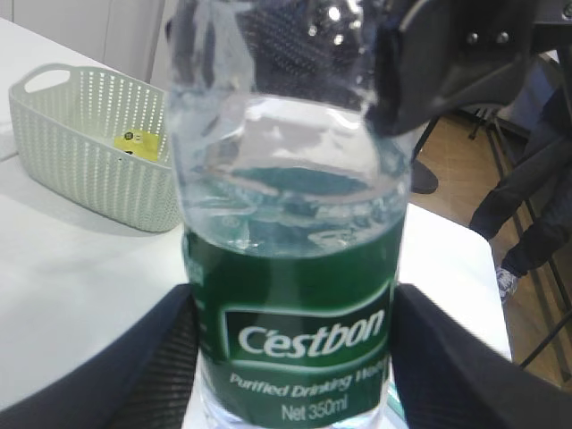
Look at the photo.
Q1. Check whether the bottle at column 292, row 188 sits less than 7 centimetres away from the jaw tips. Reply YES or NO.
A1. YES

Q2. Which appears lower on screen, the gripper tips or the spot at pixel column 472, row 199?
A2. the gripper tips

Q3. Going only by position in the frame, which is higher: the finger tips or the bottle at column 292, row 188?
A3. the bottle at column 292, row 188

